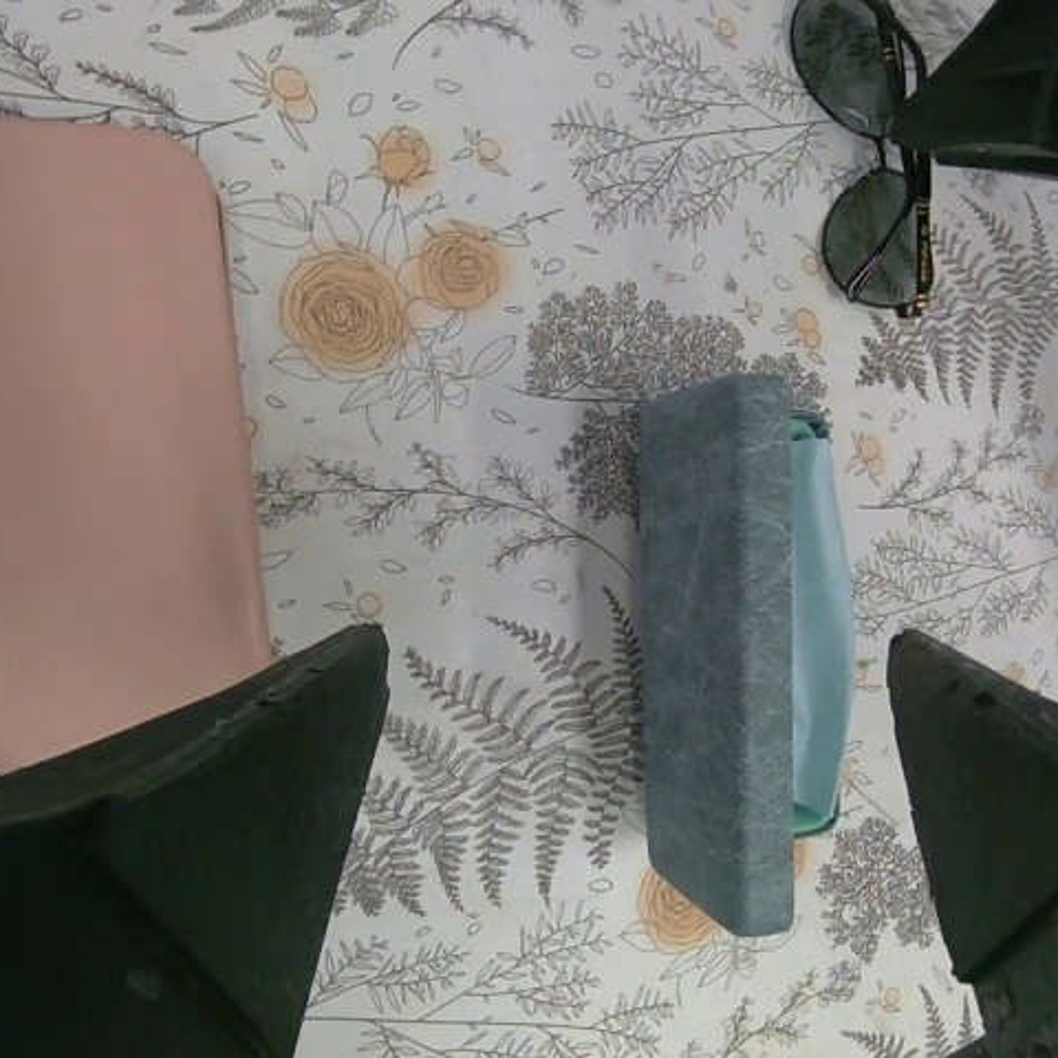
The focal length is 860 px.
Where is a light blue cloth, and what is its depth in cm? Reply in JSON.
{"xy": [823, 589], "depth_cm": 32.2}
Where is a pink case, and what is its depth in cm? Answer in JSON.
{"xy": [93, 472], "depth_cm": 21.4}
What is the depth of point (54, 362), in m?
0.210
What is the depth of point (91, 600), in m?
0.213
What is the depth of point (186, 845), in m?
0.086
